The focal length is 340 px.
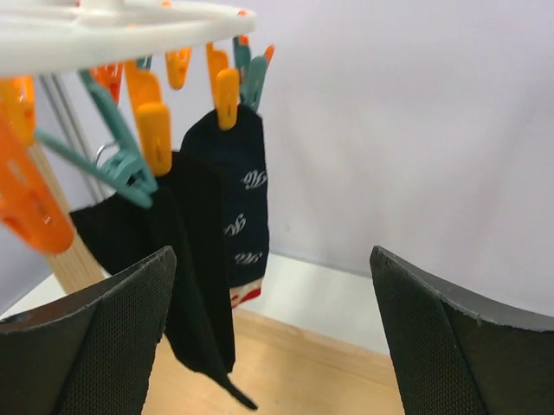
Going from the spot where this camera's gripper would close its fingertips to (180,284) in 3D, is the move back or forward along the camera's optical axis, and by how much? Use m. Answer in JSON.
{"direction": "forward", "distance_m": 0.061}

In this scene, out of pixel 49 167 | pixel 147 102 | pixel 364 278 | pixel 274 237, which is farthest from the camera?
pixel 274 237

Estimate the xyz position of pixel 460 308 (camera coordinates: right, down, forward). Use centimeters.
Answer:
(4.5, 2.4, 8.1)

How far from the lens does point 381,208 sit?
1.899ft

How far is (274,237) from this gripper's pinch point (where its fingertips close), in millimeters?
564

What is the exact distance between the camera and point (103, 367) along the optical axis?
0.086 metres

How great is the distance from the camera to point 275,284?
0.646 meters

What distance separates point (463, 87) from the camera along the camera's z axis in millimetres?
436

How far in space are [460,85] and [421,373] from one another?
0.444 meters

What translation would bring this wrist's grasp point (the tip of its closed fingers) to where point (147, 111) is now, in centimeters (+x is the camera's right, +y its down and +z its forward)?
(-6.1, -6.8, 1.6)

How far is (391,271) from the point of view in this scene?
122mm

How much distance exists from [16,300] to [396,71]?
33.10 inches

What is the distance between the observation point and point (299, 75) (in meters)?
0.509

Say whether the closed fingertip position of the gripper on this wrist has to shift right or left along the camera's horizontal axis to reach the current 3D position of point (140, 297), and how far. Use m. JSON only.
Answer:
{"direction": "left", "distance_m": 0.042}

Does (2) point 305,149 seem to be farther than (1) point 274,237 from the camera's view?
No

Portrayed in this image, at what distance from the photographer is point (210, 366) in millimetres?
251

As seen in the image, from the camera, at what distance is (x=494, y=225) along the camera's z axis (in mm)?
519

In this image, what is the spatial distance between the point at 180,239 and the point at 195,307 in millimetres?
54

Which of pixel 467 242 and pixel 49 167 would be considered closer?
pixel 49 167

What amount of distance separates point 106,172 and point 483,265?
0.604 metres

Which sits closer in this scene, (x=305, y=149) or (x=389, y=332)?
(x=389, y=332)

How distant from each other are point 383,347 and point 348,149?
12.53 inches

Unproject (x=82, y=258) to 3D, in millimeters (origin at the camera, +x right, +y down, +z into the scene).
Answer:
(-238, 62, 414)

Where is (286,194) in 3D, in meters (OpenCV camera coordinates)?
(0.022, -0.027, 0.638)

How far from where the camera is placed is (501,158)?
464 millimetres

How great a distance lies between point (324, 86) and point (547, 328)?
487 millimetres

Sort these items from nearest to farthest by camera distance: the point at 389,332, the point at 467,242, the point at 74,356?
1. the point at 74,356
2. the point at 389,332
3. the point at 467,242
